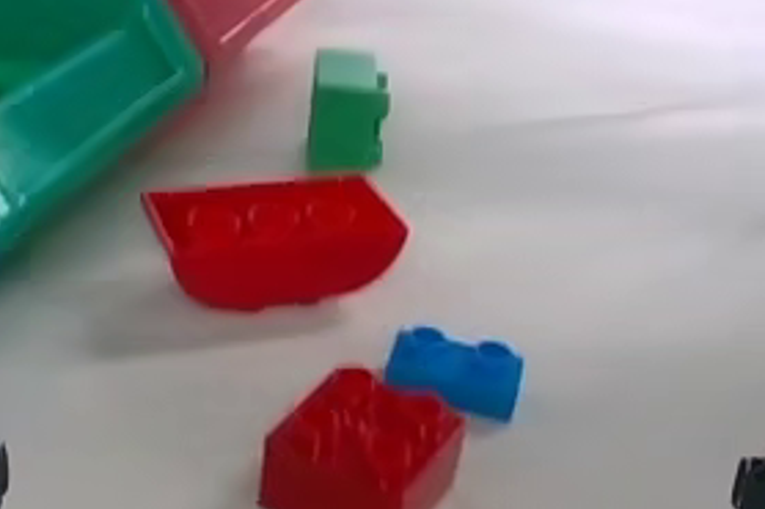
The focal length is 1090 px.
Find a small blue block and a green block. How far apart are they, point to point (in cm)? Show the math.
Small blue block: at (474, 378), depth ≈ 25.1 cm
Green block: at (353, 97), depth ≈ 33.8 cm
Gap in the image plane ≈ 9.4 cm
Depth gap = 33.8 − 25.1 = 8.7 cm
Total distance = √(gap in the image plane² + depth gap²) = √(9.4² + 8.7²) = 12.8 cm
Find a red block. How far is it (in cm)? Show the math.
Position in the image: (364, 460)
Edges: (284, 419), (439, 496)
Size in pixels = √((439 − 284)² + (496 − 419)²) = 173 px
Real size ≈ 3.5 cm
Distance = focal length × real size ÷ size in pixels = 1090 × 3.5 ÷ 173 = 22.1 cm
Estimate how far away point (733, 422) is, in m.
0.25
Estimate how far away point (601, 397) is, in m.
0.26
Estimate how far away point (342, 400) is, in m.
0.23
